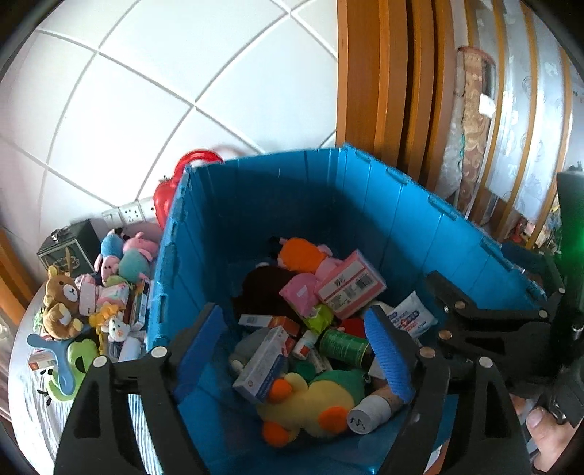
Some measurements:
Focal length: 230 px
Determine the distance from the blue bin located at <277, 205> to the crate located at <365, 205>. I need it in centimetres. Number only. 22
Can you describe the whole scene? A deep blue bin holding colorful toys, boxes and containers sits in the center, with black gripper parts in front of it. More plush toys and small items are piled on a white surface to the left. Behind the bin are a white wall with thin lines and some brown wooden panels.
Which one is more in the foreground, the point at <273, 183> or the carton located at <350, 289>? carton located at <350, 289>
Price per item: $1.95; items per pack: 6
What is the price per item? The price per item is $1.95.
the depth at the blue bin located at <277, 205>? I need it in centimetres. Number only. 58
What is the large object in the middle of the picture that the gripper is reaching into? A blue bin
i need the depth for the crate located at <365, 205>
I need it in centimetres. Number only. 48
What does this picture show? A black gripper is held over a blue bin containing a mix of soft toys, packages and containers.
